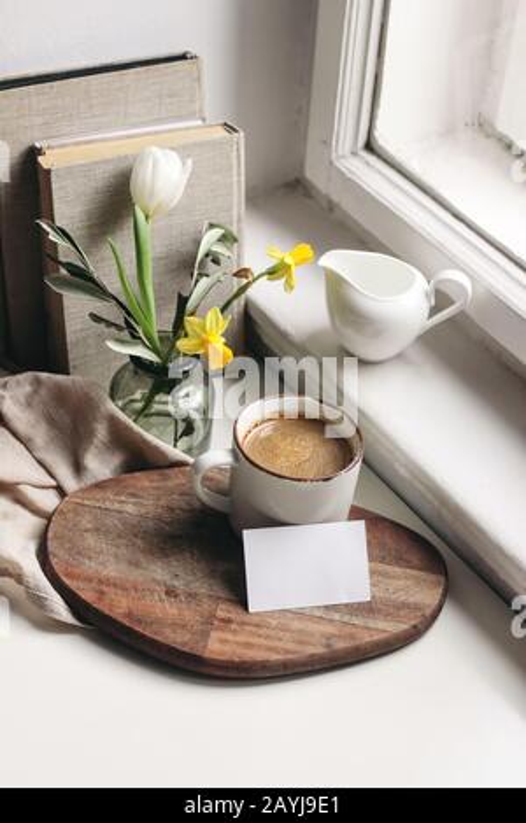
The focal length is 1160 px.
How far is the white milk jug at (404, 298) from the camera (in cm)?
93.9
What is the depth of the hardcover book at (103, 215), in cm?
93.6
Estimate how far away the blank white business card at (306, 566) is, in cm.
81.6
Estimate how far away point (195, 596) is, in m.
0.821
